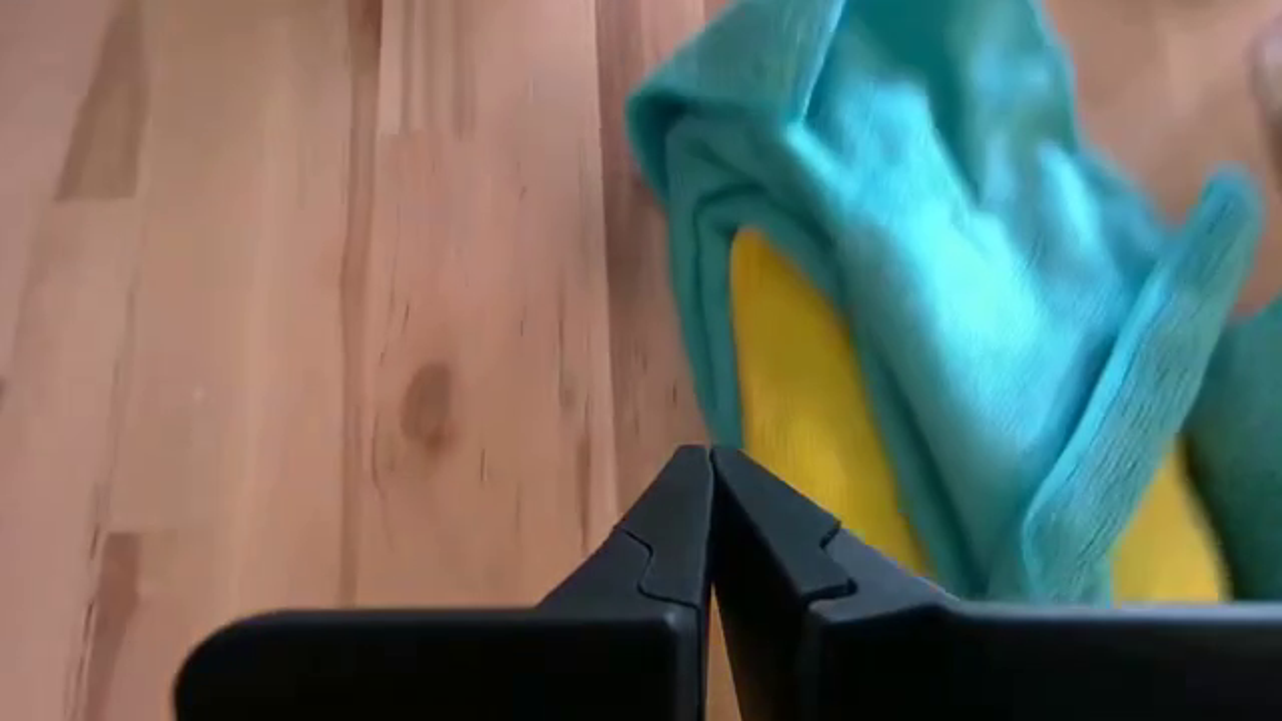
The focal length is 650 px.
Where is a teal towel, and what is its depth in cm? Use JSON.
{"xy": [856, 127], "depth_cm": 19.3}
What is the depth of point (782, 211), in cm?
19.9
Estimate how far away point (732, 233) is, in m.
0.215
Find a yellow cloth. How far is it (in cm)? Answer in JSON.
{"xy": [812, 439], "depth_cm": 19.7}
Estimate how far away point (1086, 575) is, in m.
0.167
